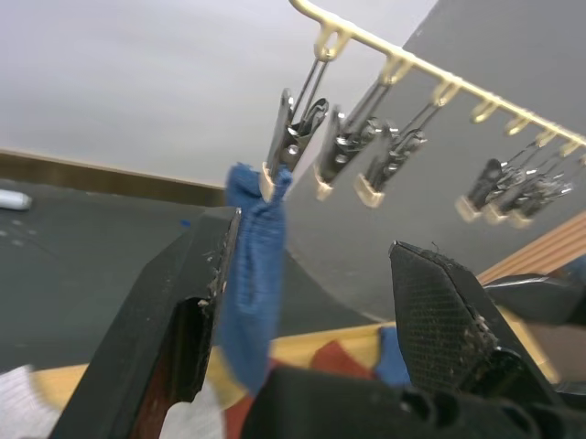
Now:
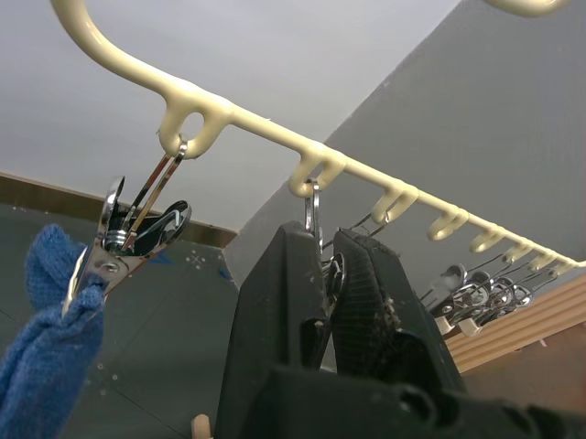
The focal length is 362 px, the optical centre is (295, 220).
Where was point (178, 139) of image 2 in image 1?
moved
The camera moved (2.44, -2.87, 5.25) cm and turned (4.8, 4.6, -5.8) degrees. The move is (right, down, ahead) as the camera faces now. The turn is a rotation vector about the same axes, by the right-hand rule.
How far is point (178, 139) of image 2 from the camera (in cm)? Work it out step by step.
Same point in image 1: it moved, so can't triangulate
Depth by eye ≈ 10.9 cm
